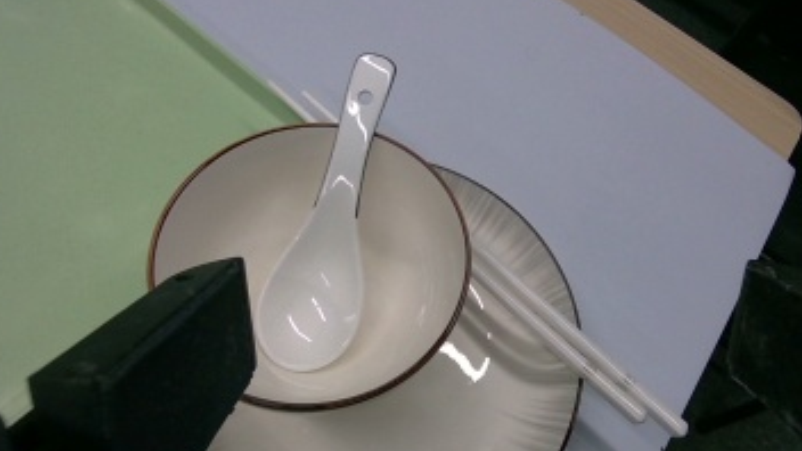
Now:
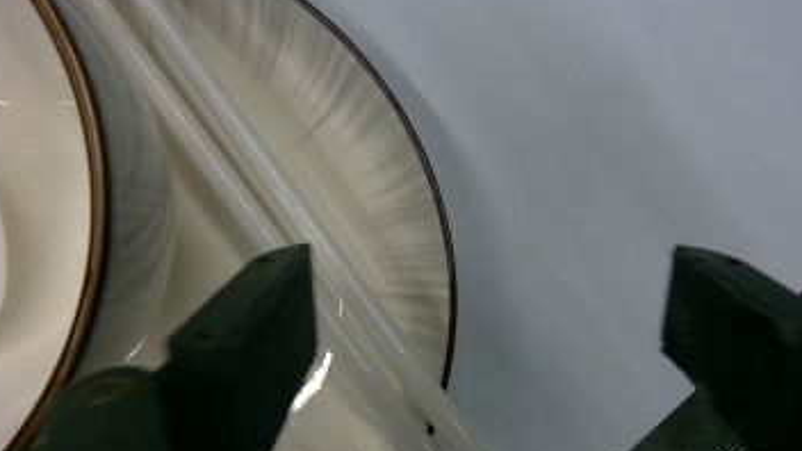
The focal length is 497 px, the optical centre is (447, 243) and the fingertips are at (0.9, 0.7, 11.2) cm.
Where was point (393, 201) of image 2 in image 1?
[526, 258]
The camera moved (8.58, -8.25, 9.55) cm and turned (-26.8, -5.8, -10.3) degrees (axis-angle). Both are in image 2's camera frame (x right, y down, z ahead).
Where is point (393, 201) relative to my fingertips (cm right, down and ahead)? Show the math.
In image 1: (526, 258)
Lens distortion: small
With the camera's turn undone = (526, 258) rotated by (26.8, 5.8, 10.3) degrees = (608, 31)
Shift in x = 608 - 393 = 215 px
Pixels from centre = 608 - 447 = 161 px
Depth = (focal length * move right - pixels from centre * move ahead) / shift = (497 * 8.58 - 161 * 9.55) / 215 = (4264.26 - 1537.55) / 215 = 2726.71 / 215 = 12.7 cm
Right of the camera = (x - centre x) * depth / focal length = (393 - 447) * 12.7 / 497 = -1.4 cm
Down from the camera = (y - centre y) * depth / focal length = (201 - 243) * 12.7 / 497 = -1.1 cm
From the fingertips = (right, down, depth) - fingertips = (-1.4, -1.1, 12.7) - (0.9, 0.7, 11.2) = (-2.3, -1.8, 1.5) cm
Between the fingers? no
